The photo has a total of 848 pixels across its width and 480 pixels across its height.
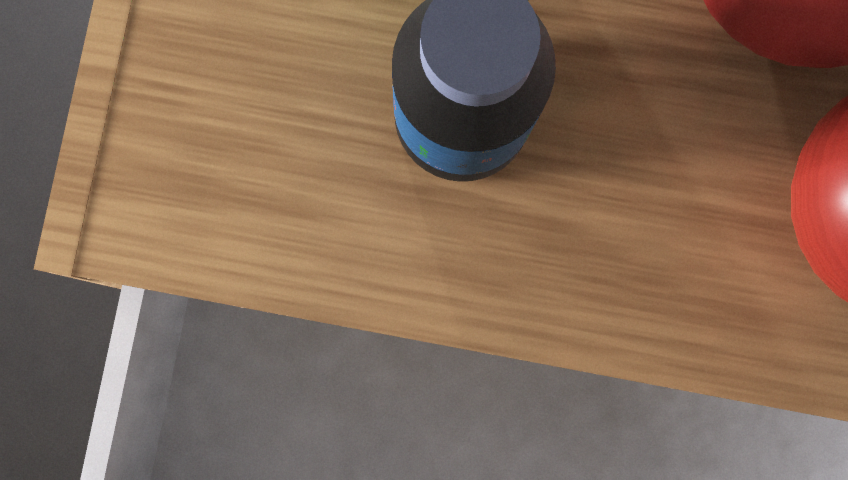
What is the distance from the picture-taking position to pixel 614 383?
1.571 feet

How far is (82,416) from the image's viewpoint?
0.947 metres

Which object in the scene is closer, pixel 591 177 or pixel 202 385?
pixel 591 177

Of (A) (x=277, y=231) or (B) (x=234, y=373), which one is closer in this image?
(A) (x=277, y=231)

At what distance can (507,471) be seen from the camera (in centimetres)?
47.4

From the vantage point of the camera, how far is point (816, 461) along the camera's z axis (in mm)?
477

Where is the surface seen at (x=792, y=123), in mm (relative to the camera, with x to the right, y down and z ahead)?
(122, -39, 376)

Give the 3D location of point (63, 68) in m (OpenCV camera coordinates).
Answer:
(-0.311, -0.148, 0.976)

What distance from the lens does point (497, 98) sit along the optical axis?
28.8cm

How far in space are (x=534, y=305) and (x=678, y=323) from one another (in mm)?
47

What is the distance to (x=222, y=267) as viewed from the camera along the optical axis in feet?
1.208

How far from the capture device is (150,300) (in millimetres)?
412

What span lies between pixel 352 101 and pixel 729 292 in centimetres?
13.9

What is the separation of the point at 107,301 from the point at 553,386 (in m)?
0.577

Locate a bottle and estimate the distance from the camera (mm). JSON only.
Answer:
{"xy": [470, 84], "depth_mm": 281}

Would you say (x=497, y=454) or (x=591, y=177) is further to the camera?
(x=497, y=454)

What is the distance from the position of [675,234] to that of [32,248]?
0.720 meters

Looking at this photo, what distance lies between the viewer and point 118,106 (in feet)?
1.224
